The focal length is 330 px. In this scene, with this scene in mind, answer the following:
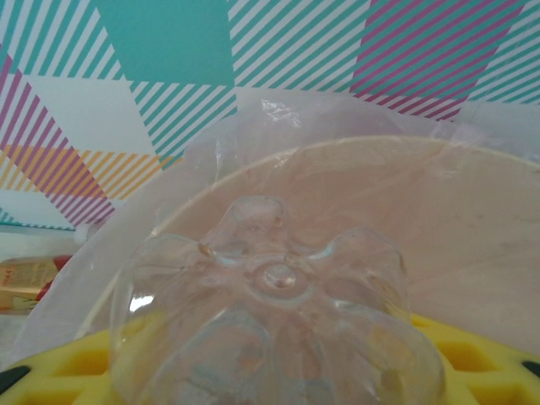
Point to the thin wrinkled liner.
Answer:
[253,126]

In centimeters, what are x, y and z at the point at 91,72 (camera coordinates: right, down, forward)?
(-13.7, -10.3, 25.8)

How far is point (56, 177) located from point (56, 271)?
108 mm

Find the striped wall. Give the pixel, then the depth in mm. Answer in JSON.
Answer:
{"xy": [169, 42], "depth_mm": 231}

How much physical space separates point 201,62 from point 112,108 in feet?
0.326

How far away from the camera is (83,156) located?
34.7cm

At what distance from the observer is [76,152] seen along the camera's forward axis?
0.343 meters

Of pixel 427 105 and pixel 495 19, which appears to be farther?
pixel 427 105

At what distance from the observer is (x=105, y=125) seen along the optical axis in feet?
1.005

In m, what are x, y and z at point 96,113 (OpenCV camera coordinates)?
(-0.151, -0.081, 0.294)

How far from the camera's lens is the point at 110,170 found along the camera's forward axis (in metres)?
0.362

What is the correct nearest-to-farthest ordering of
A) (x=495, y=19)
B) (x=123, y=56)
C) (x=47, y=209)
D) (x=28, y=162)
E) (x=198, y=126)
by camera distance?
(x=495, y=19)
(x=123, y=56)
(x=198, y=126)
(x=28, y=162)
(x=47, y=209)

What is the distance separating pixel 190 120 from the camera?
11.44 inches

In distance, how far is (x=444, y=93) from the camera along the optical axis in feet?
0.799

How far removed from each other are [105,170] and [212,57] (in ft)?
0.654

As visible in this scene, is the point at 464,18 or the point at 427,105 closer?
the point at 464,18

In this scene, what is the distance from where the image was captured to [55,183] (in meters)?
0.396

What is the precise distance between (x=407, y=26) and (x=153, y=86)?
188mm

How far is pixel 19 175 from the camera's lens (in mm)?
388
